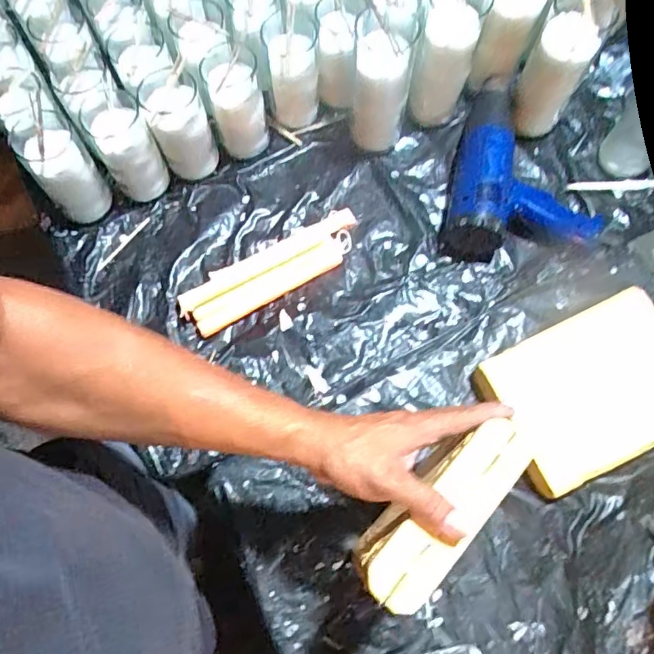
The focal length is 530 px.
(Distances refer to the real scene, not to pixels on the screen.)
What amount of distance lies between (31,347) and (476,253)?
513 mm

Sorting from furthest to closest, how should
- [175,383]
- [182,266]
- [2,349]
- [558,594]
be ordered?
1. [182,266]
2. [558,594]
3. [175,383]
4. [2,349]

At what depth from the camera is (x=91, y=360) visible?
332 millimetres

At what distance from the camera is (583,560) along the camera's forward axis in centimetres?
54.8

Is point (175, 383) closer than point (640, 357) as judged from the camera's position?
Yes

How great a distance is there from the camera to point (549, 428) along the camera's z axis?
0.571 m

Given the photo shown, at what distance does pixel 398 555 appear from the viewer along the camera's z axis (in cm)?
37.0

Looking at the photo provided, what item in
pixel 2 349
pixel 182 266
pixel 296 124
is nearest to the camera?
pixel 2 349

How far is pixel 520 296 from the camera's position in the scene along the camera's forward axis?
2.104 ft

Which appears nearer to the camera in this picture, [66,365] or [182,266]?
[66,365]

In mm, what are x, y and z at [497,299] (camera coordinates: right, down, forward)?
(209, -34, 643)

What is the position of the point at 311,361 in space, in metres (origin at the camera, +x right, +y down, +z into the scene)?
(-0.018, 0.040, 0.615)

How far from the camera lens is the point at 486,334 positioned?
62.7 centimetres

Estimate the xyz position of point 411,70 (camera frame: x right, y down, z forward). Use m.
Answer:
(0.100, -0.301, 0.616)

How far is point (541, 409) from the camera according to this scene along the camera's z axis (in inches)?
22.67

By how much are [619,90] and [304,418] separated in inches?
27.88

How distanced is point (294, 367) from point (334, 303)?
0.306ft

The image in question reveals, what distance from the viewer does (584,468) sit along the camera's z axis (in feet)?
1.824

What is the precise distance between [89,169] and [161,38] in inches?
7.18

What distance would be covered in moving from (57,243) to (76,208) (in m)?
0.049

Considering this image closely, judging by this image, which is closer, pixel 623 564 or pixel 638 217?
pixel 623 564

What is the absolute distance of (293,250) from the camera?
64.5cm

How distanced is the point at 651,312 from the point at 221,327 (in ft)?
1.622
